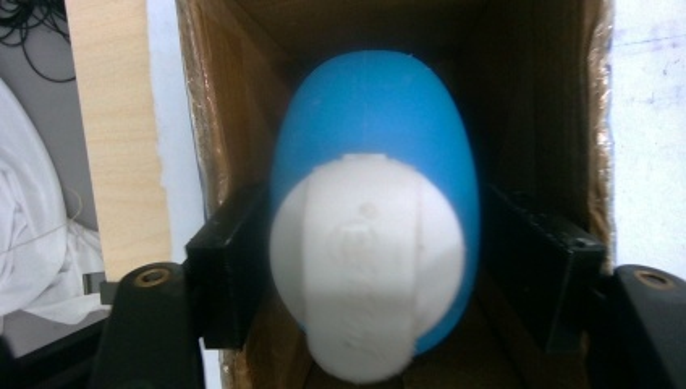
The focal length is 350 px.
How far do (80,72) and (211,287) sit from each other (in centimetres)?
33.0

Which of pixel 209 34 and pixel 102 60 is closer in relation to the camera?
pixel 209 34

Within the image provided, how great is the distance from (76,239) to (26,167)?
261 mm

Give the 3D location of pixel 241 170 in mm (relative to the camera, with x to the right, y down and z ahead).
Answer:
(-27, -6, 93)

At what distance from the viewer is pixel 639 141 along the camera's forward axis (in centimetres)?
22.3

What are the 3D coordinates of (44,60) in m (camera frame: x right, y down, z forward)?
(-0.890, -0.399, 1.038)

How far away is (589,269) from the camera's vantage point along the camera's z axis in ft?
0.213

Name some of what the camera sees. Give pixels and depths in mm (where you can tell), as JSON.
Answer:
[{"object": "open cardboard box", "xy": [233, 104], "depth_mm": 107}, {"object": "white cap", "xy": [364, 284]}]

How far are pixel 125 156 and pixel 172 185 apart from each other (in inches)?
2.20

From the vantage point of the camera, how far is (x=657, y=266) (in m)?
0.228

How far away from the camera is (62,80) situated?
1.033 meters

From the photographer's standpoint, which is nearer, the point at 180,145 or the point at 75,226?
the point at 180,145

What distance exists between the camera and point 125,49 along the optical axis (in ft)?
0.942

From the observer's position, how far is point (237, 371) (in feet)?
0.276

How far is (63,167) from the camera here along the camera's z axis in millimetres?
1052

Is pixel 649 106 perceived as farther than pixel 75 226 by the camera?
No

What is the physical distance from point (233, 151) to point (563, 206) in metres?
0.080

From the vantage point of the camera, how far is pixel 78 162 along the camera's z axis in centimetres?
104.3
